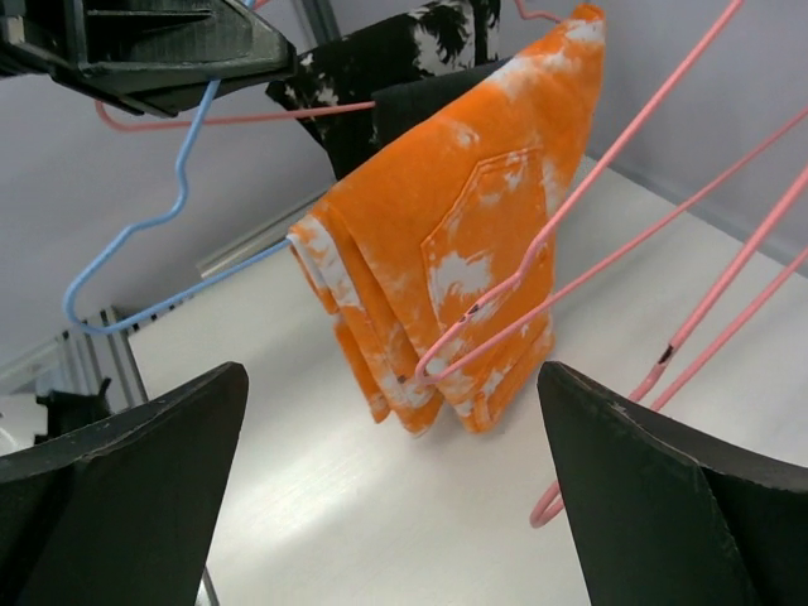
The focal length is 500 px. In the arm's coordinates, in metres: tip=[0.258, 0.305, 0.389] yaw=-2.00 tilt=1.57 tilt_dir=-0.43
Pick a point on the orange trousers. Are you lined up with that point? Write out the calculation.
Orange trousers: at (433, 221)
Spot straight below the gripper: (471, 597)
Offset right in the picture ≈ 0.008 m (measured parallel to the ground, though from here the point appears left of the landing spot)
Offset up in the picture ≈ 0.174 m
Picture right, in the arm's axes = (cos(yaw), sin(yaw)) = (cos(-2.00), sin(-2.00)) = (-0.416, -0.909)
Picture up, in the arm's axes = (-sin(yaw), cos(yaw)) = (0.909, -0.416)
Move = offset right × picture right + offset up × picture up = 0.008 × (-0.416, -0.909) + 0.174 × (0.909, -0.416) = (0.155, -0.080) m
Target = tip + move = (0.258, 0.305) + (0.155, -0.080) = (0.413, 0.225) m
Distance to move = √(0.155² + (-0.080)²) = 0.174 m
Lined up (within 0.02 m)? 0.174 ≥ 0.02, so no
